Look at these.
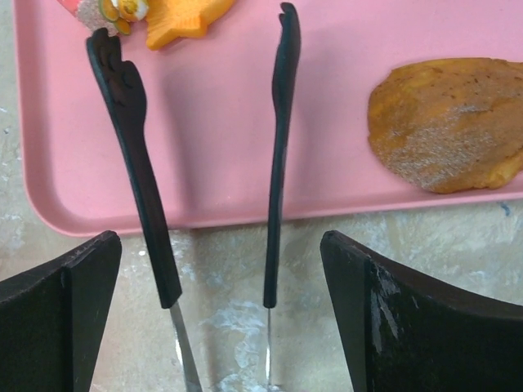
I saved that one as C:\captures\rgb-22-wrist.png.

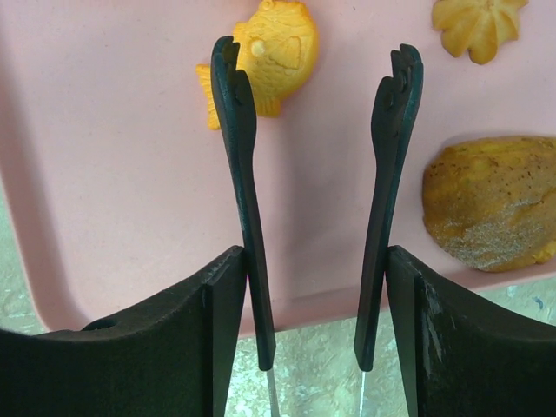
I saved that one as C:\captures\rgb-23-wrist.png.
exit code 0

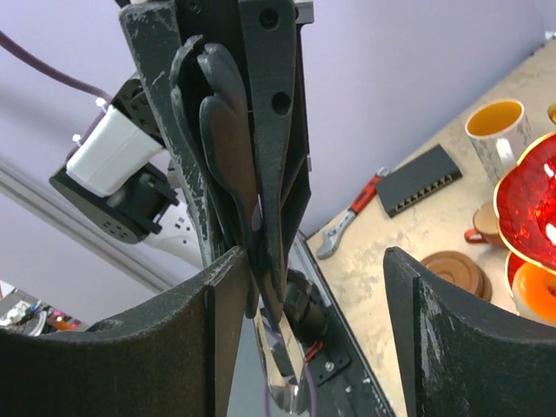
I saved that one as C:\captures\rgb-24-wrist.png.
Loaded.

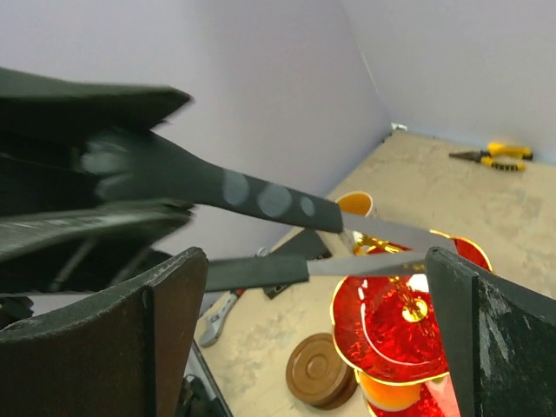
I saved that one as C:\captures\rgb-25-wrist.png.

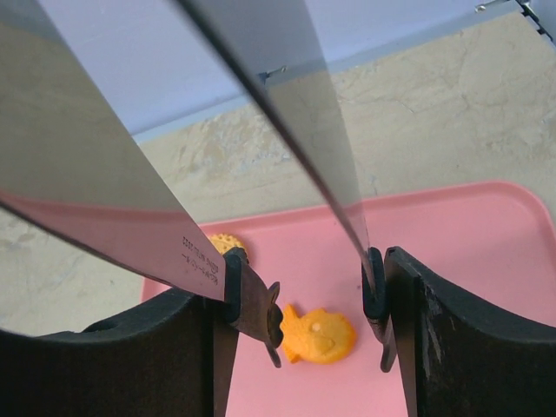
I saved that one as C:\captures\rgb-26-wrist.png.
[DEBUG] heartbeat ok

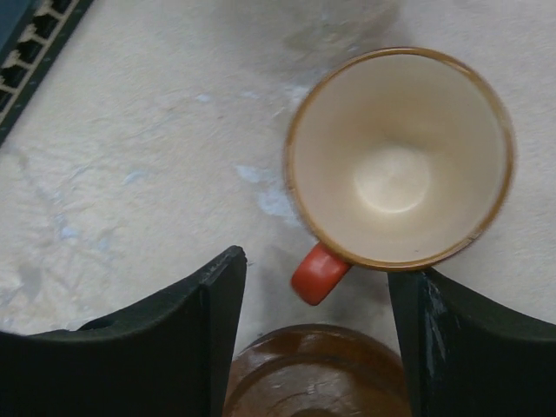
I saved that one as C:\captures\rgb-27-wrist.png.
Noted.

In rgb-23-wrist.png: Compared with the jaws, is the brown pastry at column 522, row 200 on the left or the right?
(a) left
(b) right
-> b
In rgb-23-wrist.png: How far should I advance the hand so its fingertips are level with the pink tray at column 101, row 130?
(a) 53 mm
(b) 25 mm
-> a
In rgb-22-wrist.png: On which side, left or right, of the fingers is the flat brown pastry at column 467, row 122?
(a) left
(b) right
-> b
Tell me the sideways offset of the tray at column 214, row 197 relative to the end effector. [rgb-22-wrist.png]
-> left: 3 mm
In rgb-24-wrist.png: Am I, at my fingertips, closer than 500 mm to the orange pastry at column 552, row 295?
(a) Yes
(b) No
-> a
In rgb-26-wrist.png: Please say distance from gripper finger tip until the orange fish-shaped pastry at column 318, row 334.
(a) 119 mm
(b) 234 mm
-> a
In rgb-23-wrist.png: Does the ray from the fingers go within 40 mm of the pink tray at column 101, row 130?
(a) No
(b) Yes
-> a
